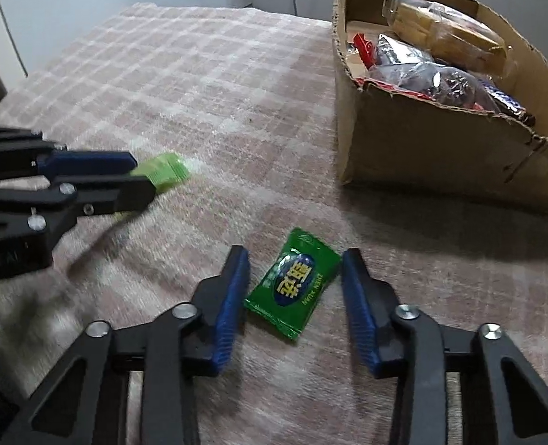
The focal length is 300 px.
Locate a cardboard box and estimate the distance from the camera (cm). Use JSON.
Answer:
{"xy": [457, 151], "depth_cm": 10.0}

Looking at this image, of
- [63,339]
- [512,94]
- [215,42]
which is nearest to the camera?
[63,339]

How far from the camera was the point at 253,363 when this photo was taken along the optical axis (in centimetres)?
10.3

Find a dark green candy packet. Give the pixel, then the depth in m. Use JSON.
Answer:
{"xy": [292, 286], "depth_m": 0.112}

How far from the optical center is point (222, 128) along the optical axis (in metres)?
0.174

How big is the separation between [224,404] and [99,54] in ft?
1.165

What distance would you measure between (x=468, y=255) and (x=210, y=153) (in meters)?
0.149

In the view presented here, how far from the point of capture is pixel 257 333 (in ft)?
0.359

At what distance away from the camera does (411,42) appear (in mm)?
186

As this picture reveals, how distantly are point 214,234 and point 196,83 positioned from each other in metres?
0.136

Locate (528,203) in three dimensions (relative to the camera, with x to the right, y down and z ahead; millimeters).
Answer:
(143, -5, 121)

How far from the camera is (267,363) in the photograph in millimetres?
103

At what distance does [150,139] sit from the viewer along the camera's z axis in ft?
0.565

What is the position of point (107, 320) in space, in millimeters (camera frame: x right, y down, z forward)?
(-74, 46, 111)

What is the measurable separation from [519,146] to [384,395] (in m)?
0.112

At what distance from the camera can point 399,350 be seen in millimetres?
70

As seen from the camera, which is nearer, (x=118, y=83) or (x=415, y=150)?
(x=415, y=150)

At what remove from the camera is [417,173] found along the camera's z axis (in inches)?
4.66

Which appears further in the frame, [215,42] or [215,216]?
[215,42]
